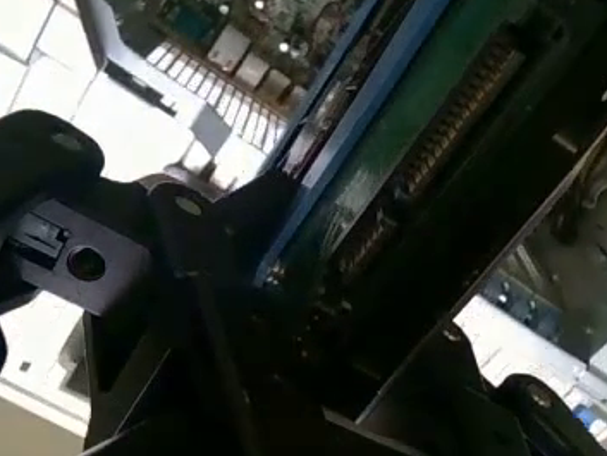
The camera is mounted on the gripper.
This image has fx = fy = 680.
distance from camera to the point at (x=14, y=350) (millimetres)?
The camera is 576 millimetres from the point at (x=14, y=350).

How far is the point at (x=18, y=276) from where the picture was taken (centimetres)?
About 9.9 centimetres from the camera.

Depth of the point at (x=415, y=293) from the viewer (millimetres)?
Roughly 103 millimetres.

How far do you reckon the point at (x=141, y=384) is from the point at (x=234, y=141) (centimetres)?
Around 22.4 centimetres, point to point.

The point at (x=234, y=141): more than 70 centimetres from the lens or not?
No

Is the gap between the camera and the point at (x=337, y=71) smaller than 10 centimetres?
No

